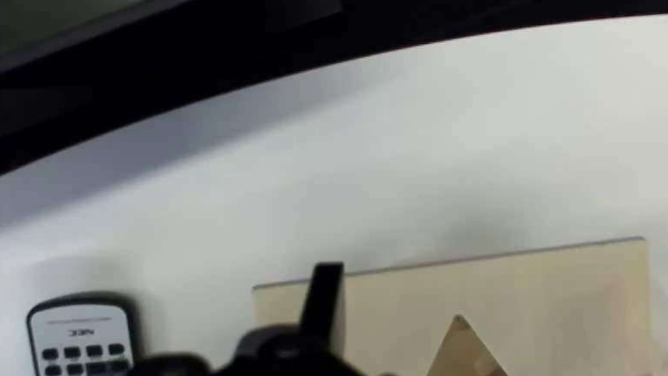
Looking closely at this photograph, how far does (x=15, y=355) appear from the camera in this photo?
1.118 ft

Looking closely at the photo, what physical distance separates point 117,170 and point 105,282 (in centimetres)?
5.8

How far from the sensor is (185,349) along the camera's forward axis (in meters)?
0.339

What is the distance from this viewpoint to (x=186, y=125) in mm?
319

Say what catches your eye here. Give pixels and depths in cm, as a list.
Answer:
- lid [580,307]: 20.0 cm

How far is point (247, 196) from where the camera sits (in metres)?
0.325

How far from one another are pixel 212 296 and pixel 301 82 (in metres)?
0.119

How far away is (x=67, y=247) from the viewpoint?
331 mm

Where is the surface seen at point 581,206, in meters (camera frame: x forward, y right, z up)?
(0.324, 0.131, -0.009)

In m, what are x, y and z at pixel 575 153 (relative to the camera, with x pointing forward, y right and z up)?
(0.319, 0.125, 0.018)

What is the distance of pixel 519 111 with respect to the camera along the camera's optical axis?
1.037ft

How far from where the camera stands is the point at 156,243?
330 millimetres

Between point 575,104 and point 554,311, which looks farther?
point 575,104

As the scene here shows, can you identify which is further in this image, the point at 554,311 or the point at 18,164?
the point at 18,164

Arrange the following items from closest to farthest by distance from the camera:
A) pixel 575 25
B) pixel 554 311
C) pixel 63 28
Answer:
pixel 63 28 → pixel 554 311 → pixel 575 25

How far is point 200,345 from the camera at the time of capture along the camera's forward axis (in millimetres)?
339

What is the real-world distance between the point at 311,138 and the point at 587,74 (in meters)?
0.143

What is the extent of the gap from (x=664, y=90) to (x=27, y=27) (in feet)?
0.932
